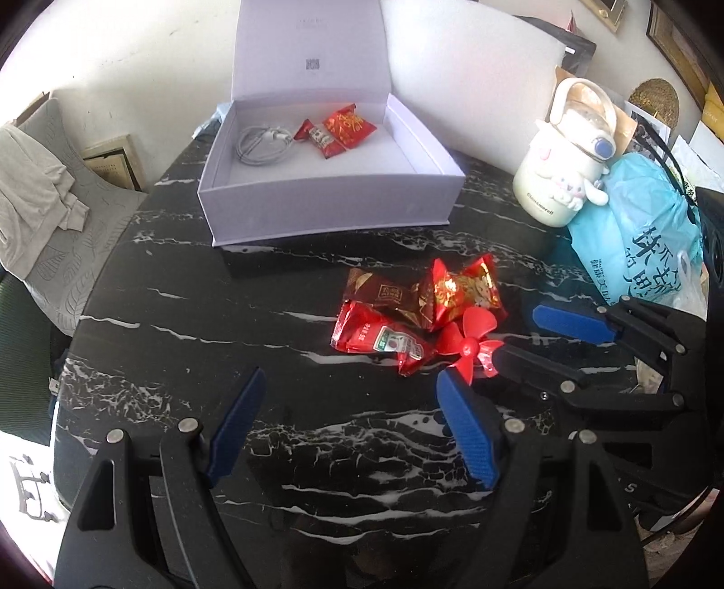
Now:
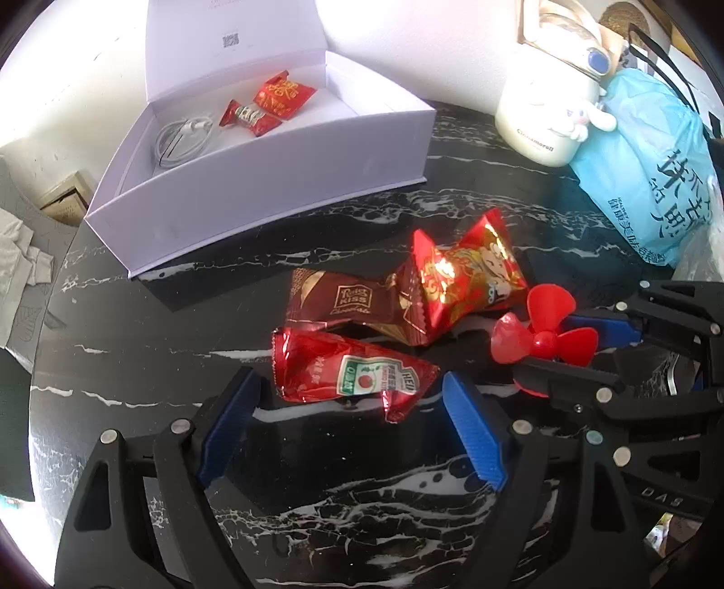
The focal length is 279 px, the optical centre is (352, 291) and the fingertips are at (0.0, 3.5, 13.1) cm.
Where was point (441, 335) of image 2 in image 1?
[441, 326]
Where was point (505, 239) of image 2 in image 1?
[493, 275]
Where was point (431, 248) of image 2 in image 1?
[444, 272]
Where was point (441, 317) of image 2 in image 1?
[443, 314]
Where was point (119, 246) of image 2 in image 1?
[216, 221]
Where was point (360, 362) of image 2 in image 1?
[391, 332]
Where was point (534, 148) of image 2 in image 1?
[538, 210]
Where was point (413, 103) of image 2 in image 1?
[451, 167]
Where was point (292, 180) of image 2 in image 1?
[359, 207]
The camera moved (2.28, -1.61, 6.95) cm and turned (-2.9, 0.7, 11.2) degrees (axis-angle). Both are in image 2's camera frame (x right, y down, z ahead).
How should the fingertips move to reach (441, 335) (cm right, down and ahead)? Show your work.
Match in image 1: (441, 326)
Lens distortion: small
Corrected for the turn = (441, 326) rotated by (2.9, -0.7, -11.2) degrees = (441, 294)
Shift in y = 294 - 335 = -41 px
Pixels from centre = 294 - 291 = 3 px
Depth = (focal length · move down - pixels from centre · move ahead) / shift = (279 · (-1.61) - 3 · 6.95) / (-41) = (-449.19 - 20.85) / (-41) = -470.04 / (-41) = 11.5 cm
Right of the camera ≈ 3.9 cm
Down from the camera ≈ 1.9 cm
From the fingertips = (right, down, depth) - fingertips = (3.9, 1.9, 11.5) - (0.0, 3.5, 13.1) = (3.9, -1.6, -1.6) cm
Between the fingers? no
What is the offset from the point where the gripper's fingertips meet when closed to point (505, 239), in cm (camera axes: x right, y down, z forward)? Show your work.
Match in image 1: (493, 275)
Lens distortion: significant, but it mostly cancels in the depth
Corrected for the turn = (493, 275) rotated by (2.9, -0.7, -11.2) degrees = (483, 234)
Shift in x = 483 - 505 = -22 px
Pixels from centre = 483 - 352 = 131 px
Depth = (focal length · move right - pixels from centre · move ahead) / shift = (279 · 2.28 - 131 · 6.95) / (-22) = (636.12 - 910.45) / (-22) = -274.33 / (-22) = 12.5 cm
Right of the camera ≈ 7.8 cm
Down from the camera ≈ -2.6 cm
From the fingertips = (right, down, depth) - fingertips = (7.8, -2.6, 12.5) - (0.0, 3.5, 13.1) = (7.8, -6.1, -0.6) cm
Between the fingers? no
